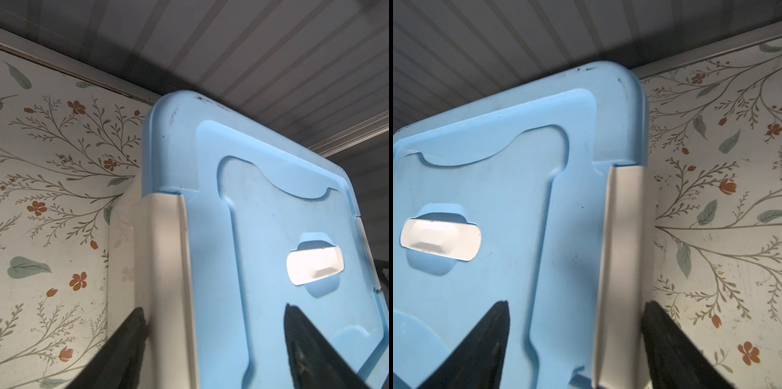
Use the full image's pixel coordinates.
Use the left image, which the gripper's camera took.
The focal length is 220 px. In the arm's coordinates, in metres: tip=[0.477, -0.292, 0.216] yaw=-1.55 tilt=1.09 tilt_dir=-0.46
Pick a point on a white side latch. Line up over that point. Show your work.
White side latch: pixel (163, 269)
Going straight down, the gripper lands at: (186, 319)
Error right in the picture ≈ -0.014 m
Error up in the picture ≈ 0.020 m
Picture right, in the arm's axes = (cos(yaw), sin(yaw)) = (cos(-1.55), sin(-1.55)) = (0.021, -1.000)
Picture up, in the arm's axes = (-sin(yaw), cos(yaw)) = (1.000, 0.021)
Move = error right × picture right + error up × picture up = -0.014 × (0.021, -1.000) + 0.020 × (1.000, 0.021) = (0.020, 0.014) m
Goal = tip + move = (0.477, -0.292) + (0.020, 0.014) = (0.497, -0.278) m
Distance to move = √(0.020² + 0.014²) = 0.024 m
Lined up before the move (within 0.02 m)? 0.024 ≥ 0.02, so no
